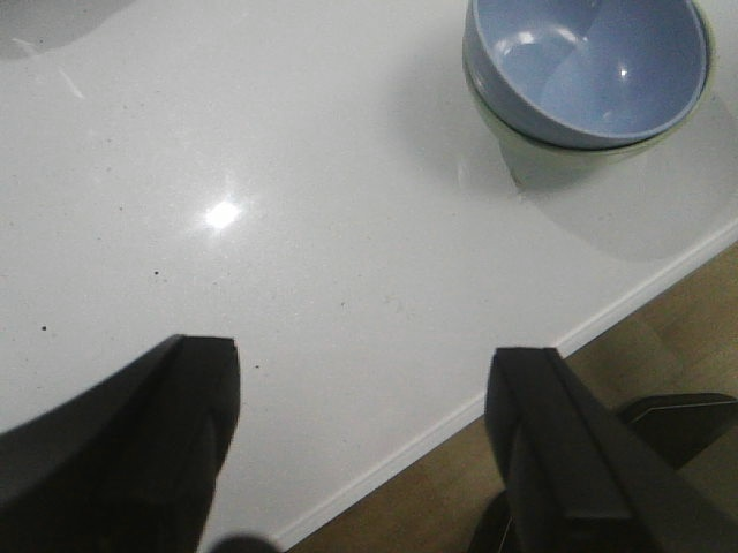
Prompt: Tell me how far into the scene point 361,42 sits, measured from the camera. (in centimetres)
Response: 40.2 centimetres

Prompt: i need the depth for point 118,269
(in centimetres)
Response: 36.8 centimetres

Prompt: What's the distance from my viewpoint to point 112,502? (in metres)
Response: 0.074 metres

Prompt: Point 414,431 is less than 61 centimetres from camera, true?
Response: Yes

